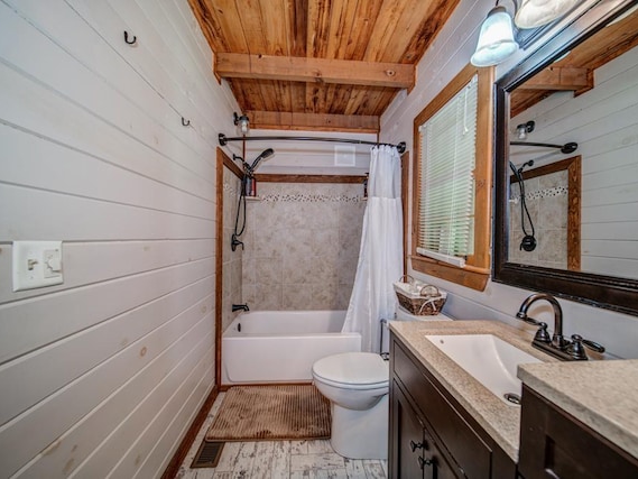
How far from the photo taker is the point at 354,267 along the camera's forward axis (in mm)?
3153

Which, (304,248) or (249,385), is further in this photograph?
(304,248)

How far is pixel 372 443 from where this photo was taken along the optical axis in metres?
1.58

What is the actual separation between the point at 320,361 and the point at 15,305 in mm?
1463

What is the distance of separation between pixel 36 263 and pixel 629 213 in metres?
1.60

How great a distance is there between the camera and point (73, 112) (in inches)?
31.6

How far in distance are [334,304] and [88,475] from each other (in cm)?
245

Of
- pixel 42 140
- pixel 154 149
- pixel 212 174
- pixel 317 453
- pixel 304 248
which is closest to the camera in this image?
pixel 42 140

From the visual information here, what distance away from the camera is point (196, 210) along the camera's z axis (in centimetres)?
176

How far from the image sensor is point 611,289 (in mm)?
756

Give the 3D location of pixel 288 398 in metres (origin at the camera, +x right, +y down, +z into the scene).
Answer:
(-0.24, 1.26, 2.10)

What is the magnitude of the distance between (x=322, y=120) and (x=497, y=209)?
2.33m

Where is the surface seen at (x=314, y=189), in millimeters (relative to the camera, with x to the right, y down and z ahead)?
(-49, -590, 3114)

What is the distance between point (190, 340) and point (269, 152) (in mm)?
1940

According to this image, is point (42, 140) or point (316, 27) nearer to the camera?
point (42, 140)

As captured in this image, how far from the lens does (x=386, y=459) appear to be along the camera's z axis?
1592 millimetres

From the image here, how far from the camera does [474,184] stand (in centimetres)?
137

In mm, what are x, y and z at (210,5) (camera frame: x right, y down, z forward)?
(-653, -1409, 1607)

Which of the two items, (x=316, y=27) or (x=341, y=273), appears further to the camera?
(x=341, y=273)

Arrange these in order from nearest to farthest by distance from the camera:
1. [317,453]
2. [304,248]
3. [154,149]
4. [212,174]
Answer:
[154,149] < [317,453] < [212,174] < [304,248]

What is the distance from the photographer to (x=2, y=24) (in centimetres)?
62

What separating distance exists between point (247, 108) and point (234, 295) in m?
2.00

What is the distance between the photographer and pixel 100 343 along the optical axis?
0.92m
